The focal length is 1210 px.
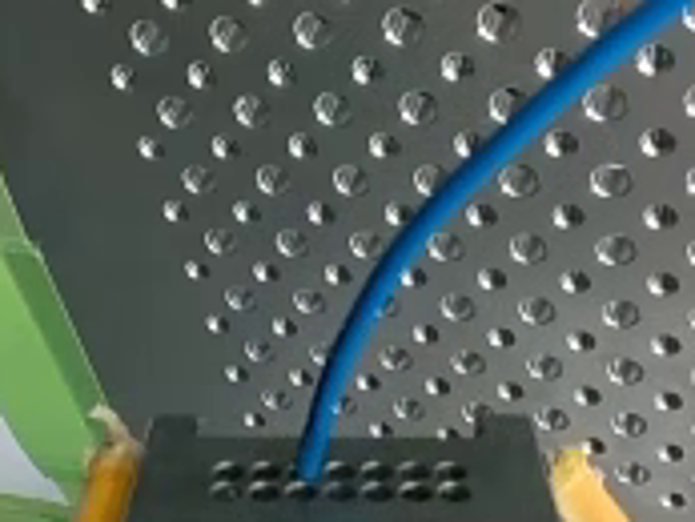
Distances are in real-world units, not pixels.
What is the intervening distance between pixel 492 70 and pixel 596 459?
0.126 m

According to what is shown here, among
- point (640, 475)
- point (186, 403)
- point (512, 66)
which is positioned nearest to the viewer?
point (512, 66)

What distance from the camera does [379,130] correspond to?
27.7cm

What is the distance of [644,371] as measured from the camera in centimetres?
30.6

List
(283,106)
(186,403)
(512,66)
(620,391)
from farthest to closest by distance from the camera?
1. (186,403)
2. (620,391)
3. (283,106)
4. (512,66)

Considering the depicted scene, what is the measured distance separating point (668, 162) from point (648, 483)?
0.110 m

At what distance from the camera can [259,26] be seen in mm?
267

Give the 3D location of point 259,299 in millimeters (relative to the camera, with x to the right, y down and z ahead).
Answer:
(-24, 10, 327)

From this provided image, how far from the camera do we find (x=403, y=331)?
31.9 centimetres

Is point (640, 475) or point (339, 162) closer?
point (339, 162)

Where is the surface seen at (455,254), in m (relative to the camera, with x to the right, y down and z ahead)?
(0.027, -0.001, 0.298)

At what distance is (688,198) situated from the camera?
0.877 feet

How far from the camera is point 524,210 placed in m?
0.282

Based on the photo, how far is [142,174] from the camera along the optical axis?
30.8cm

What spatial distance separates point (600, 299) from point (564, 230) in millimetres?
23

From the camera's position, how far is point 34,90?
0.298 m

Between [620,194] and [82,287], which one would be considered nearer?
[620,194]

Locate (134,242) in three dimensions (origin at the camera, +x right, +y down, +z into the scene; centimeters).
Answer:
(-5.7, -0.5, 32.5)

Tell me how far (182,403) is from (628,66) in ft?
0.593

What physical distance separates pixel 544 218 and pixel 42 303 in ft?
0.509

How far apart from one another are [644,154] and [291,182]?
0.084m

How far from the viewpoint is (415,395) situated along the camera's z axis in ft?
1.100
